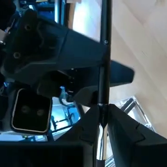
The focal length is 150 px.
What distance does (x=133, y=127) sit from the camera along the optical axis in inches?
2.77

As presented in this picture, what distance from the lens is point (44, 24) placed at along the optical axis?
11.1cm

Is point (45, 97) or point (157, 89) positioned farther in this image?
point (157, 89)

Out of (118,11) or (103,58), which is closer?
(103,58)

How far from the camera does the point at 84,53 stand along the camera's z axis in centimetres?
9.8

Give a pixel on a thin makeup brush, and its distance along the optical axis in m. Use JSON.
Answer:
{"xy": [104, 69], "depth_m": 0.097}

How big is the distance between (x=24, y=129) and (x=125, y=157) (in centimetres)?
11.1

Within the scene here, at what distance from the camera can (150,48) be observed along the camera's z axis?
0.216 meters

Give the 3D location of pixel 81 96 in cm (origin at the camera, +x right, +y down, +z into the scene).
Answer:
(-0.1, 1.4, 16.0)

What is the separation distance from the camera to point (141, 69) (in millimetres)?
247

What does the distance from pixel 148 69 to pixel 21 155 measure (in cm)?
23.1

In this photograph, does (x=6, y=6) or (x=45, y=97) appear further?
(x=45, y=97)

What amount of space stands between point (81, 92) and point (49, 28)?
70mm

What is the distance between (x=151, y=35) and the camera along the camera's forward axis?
0.686 feet

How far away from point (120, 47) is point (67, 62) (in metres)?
0.221

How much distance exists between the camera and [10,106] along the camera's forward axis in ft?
0.490

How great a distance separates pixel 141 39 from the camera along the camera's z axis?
0.232 m

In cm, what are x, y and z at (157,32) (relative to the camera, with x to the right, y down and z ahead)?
(10.1, -6.9, 19.8)
